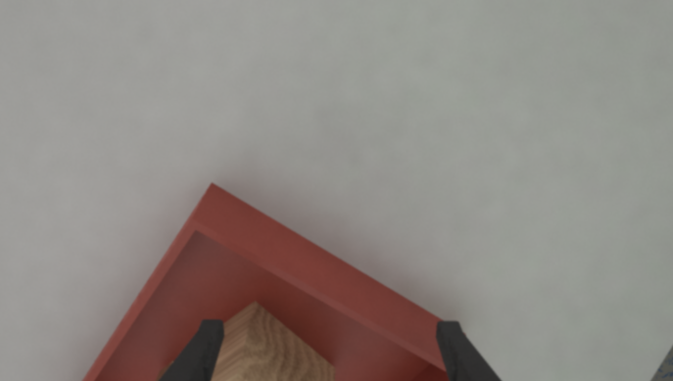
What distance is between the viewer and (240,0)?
136mm

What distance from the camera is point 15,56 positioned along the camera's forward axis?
0.144 m

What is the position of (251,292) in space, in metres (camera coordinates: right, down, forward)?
(-0.033, 0.039, 0.182)

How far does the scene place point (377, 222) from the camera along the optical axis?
6.71 inches

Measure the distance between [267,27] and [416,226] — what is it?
8.5 cm

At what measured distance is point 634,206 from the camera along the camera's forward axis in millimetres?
167

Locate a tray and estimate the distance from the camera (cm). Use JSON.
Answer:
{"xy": [242, 283], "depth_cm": 18.0}

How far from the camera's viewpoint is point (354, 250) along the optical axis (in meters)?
0.176

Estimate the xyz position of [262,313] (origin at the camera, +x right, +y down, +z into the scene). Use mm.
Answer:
(-29, 47, 181)

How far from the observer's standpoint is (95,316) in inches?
7.59

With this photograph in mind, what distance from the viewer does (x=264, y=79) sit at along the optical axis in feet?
0.482

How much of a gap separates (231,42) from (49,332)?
14.9cm

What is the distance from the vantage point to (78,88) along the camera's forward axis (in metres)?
0.148

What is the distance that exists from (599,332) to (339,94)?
140mm

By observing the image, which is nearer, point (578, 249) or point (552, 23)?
point (552, 23)

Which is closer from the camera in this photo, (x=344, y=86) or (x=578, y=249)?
(x=344, y=86)

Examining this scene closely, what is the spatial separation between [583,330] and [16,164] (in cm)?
22.1

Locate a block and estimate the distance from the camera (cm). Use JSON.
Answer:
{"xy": [266, 369], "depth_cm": 16.4}
